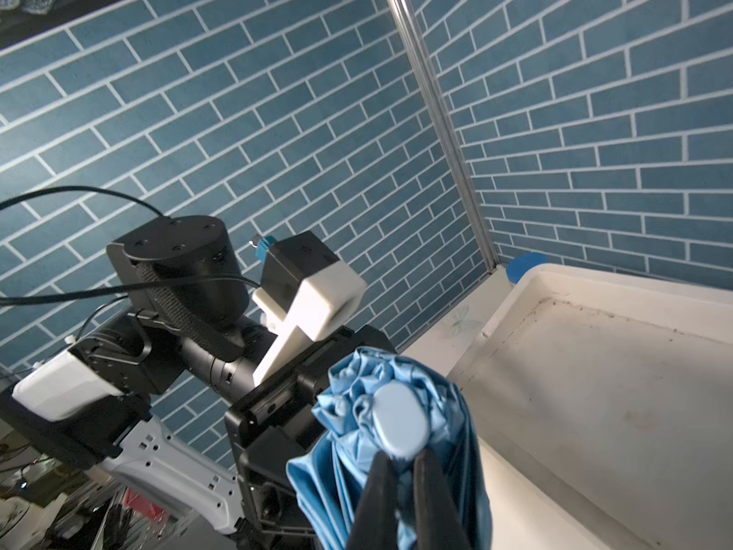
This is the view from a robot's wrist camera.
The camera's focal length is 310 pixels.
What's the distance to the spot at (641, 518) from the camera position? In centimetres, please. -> About 17.4 centimetres.
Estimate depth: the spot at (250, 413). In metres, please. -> Its depth is about 0.170 metres.
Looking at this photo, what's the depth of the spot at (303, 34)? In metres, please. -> I'd estimate 0.670 metres.
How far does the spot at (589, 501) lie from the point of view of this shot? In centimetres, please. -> Maybe 18.8 centimetres.
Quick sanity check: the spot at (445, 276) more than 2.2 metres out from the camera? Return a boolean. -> false
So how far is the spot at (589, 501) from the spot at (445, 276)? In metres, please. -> My estimate is 0.756 metres.
